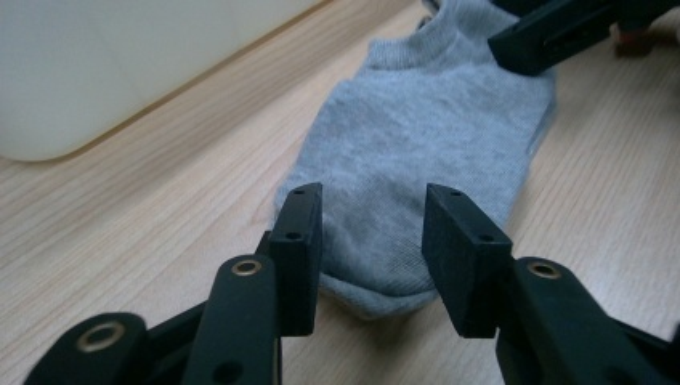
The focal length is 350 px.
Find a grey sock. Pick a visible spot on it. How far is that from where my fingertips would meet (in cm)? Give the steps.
Where the fingertips would meet: pixel (369, 215), depth ≈ 11.4 cm
Grey sock: pixel (435, 117), depth ≈ 14.0 cm
Forward = object depth - fingertip depth = 14.0 - 11.4 = 2.6 cm
Right of the fingertips ≈ 2.9 cm
Down from the fingertips ≈ -3.8 cm
Straight-line distance = √(forward² + right² + down²) = √(2.6² + 2.9² + (-3.8)²) = 5.4 cm
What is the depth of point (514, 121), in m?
0.147
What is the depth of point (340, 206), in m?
0.103
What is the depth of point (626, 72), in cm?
17.4
